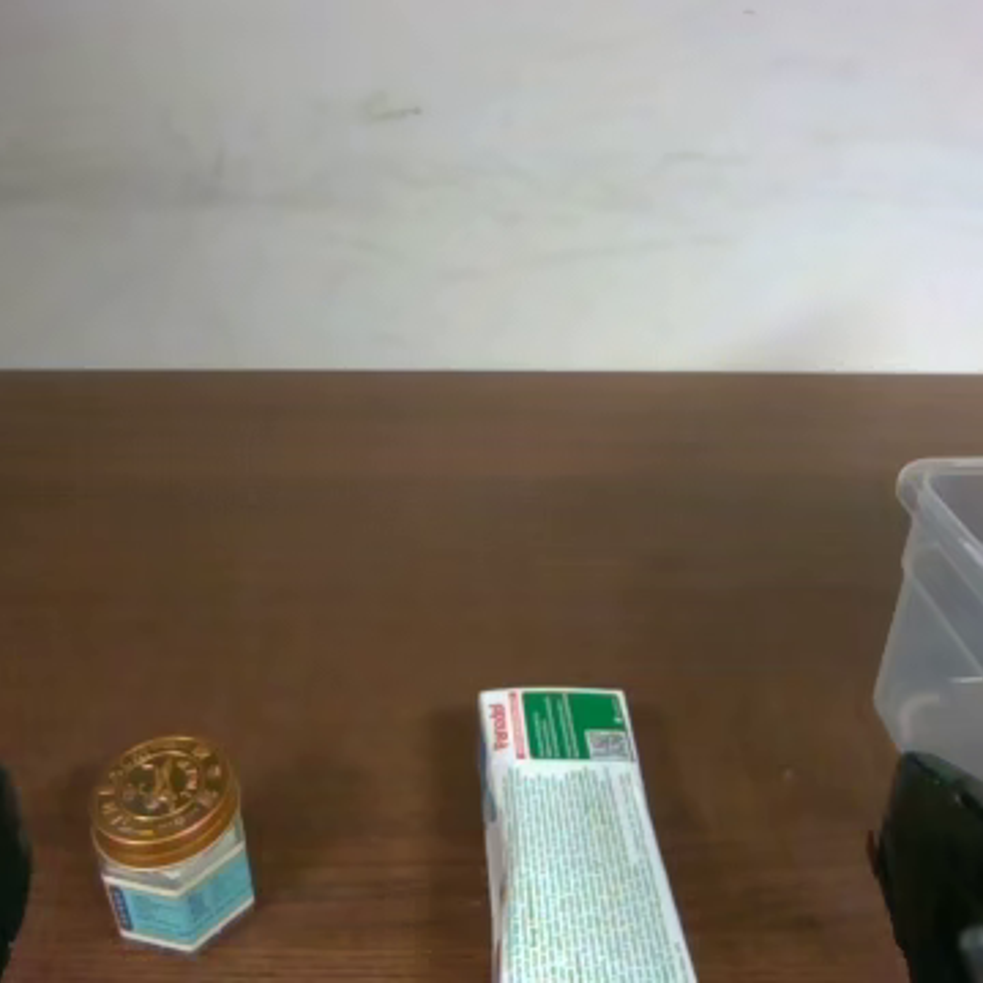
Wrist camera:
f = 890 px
Q1. Which direction in the camera image, right or left, would you advise sending the gripper so it ends up farther from the gold-lidded jar?
A1. Right

Q2. Would an arrow drawn from the gripper pointing toward the gold-lidded jar aim to the right or left?
A2. Left

